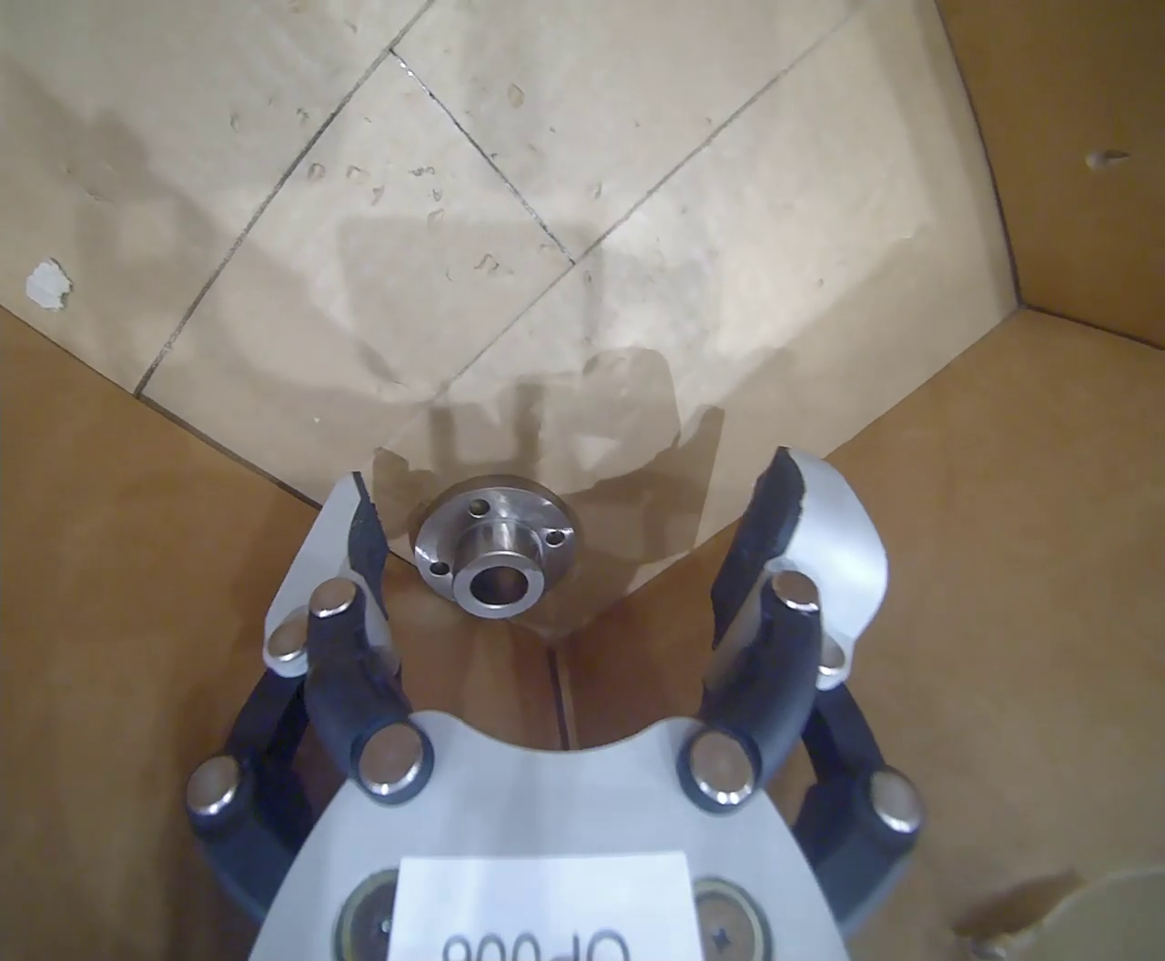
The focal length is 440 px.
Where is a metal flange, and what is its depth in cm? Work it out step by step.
Pixel: (498, 550)
Opposite edges: (446, 490), (543, 593)
Span in the image = sqrt((543 - 446)^2 + (593 - 490)^2) = 141 px
Real span ≈ 5.5 cm
Depth = focal length * real span / span in the image = 440 * 5.5 / 141 = 17.2 cm
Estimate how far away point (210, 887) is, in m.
0.082
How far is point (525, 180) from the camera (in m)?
0.117
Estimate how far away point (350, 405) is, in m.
0.146
